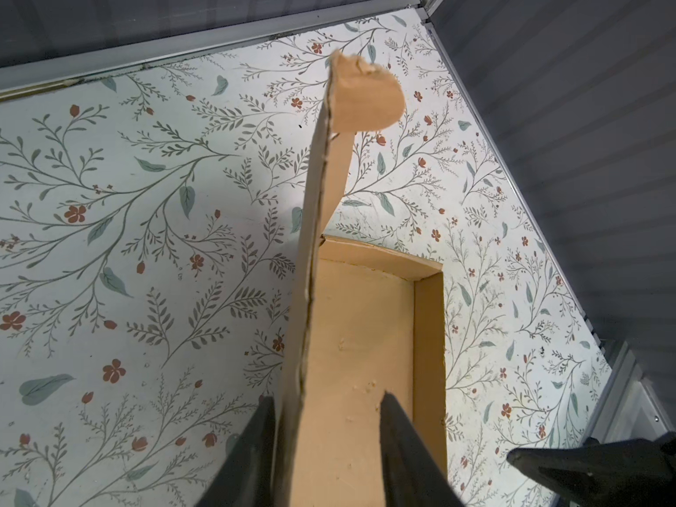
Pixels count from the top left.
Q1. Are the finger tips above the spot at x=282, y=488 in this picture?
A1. Yep.

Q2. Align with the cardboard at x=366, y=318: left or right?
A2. Right.

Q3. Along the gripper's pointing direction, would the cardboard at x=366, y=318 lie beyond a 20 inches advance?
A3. Nope.

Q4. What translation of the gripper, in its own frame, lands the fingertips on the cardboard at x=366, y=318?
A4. 2.0 inches to the right, 5.8 inches down, 8.6 inches forward.

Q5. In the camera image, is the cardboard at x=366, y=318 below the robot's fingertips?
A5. Nope.

